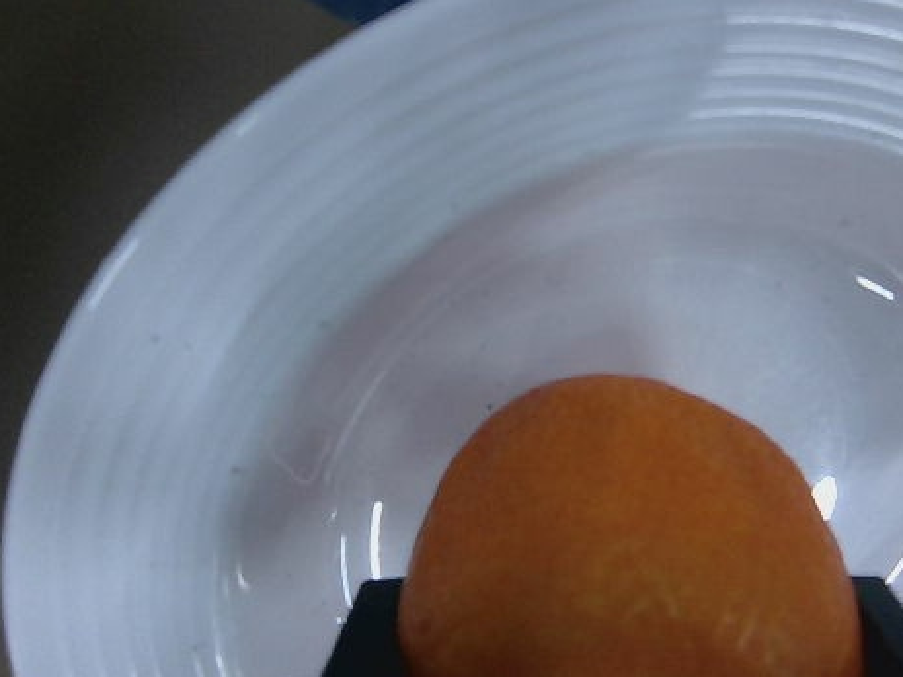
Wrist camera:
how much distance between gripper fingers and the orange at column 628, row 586 1.8 inches
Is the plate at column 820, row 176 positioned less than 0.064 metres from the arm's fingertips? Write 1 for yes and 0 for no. 0
